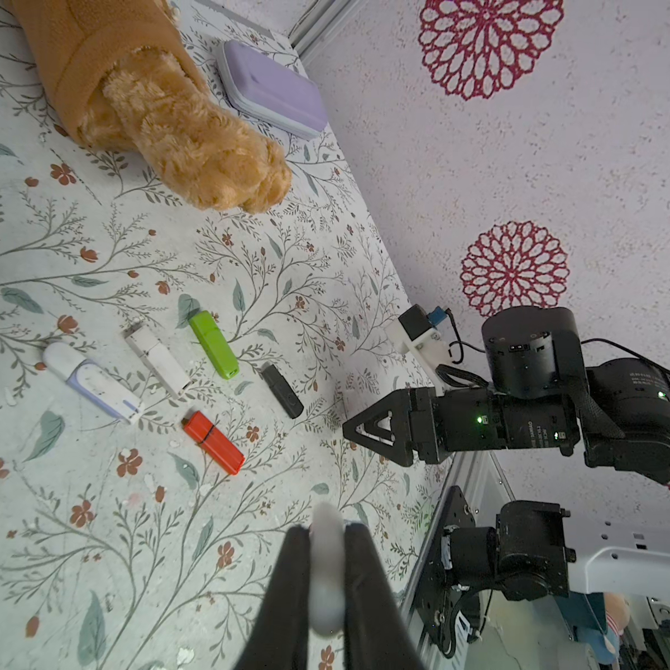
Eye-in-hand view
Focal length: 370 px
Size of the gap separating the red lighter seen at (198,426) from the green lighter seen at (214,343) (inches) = 1.7
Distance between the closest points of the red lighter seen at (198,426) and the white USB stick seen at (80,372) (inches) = 1.4
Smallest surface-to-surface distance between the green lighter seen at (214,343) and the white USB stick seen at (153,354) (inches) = 1.3
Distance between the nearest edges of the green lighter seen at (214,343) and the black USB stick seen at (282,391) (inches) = 1.4
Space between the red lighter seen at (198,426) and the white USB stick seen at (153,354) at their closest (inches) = 0.6
